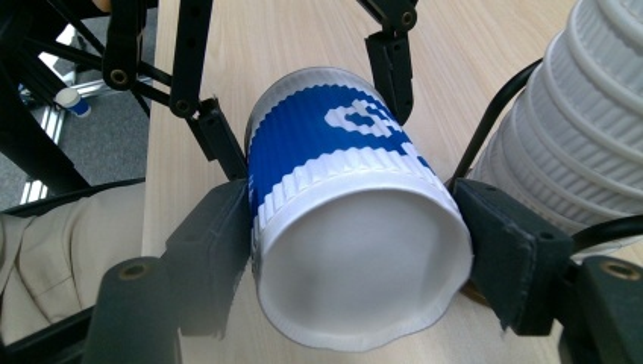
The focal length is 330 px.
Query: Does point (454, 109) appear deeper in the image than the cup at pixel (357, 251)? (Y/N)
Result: Y.
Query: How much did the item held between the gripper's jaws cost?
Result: Can't tell from the photo
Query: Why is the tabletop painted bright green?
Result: The tabletop isn't green; it has a light wood look.
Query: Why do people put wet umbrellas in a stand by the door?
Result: It keeps the dripping water from spreading across the floor.
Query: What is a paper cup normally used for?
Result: Holding drinks
